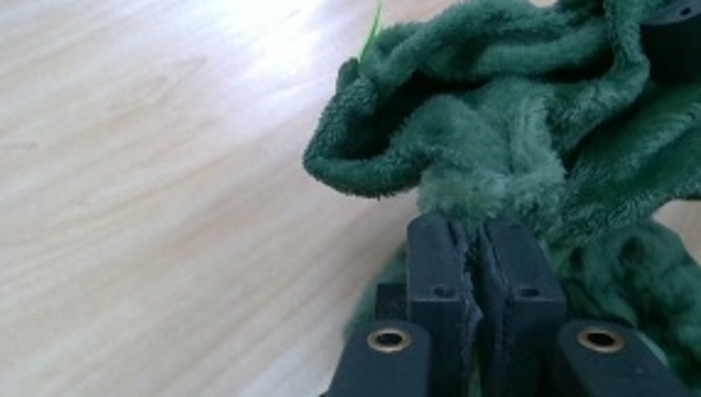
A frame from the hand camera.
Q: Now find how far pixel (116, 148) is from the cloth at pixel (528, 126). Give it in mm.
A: Around 217 millimeters
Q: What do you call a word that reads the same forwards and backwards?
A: It is called a palindrome.
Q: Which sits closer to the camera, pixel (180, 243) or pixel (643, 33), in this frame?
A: Pixel (643, 33)
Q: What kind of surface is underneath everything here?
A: A pale wood-grain surface
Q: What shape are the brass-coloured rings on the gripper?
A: Round
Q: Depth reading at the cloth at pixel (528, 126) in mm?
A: Around 144 millimeters
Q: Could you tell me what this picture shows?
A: A black gripper is holding a bunched-up, fluffy dark green cloth above a pale wood-look surface.
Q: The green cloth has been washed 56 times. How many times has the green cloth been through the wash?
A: 56 times
